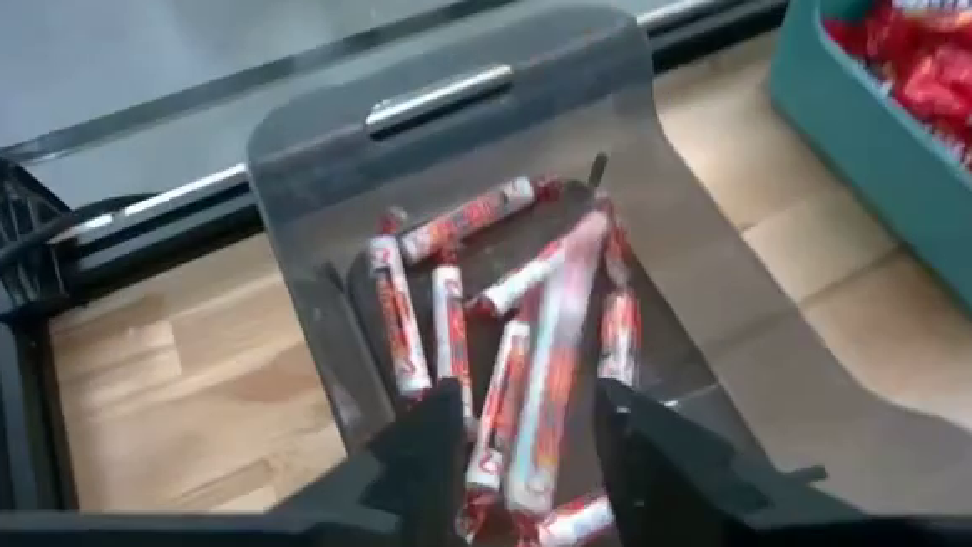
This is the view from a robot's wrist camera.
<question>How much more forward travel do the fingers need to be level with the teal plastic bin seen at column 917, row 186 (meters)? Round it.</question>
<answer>0.12 meters</answer>
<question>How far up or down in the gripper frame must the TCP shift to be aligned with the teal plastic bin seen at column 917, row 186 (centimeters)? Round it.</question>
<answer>up: 3 centimeters</answer>
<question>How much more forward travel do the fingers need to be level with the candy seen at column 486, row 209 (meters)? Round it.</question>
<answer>0.14 meters</answer>
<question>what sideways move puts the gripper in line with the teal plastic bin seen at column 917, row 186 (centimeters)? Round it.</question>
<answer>right: 16 centimeters</answer>
